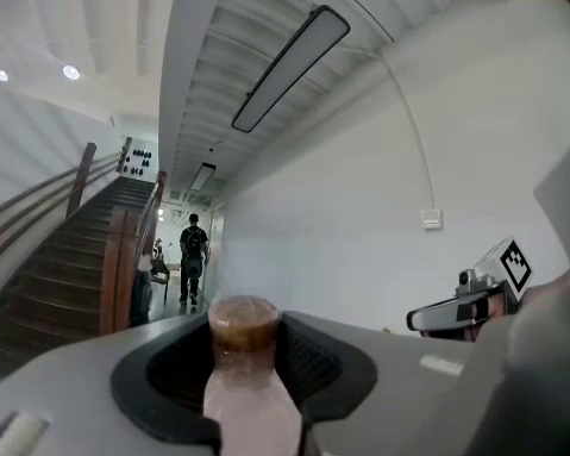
### Which one is farther, camera-wise: pixel (350, 91) or pixel (193, 197)?
pixel (193, 197)

### Which one is farther, camera-wise: pixel (351, 211) or pixel (292, 232)?
pixel (292, 232)

### Which one is farther, camera-wise: pixel (300, 287) or pixel (279, 256)?
pixel (279, 256)

### Distance of pixel (167, 112) from camera < 300 centimetres? Reply YES or NO.
YES

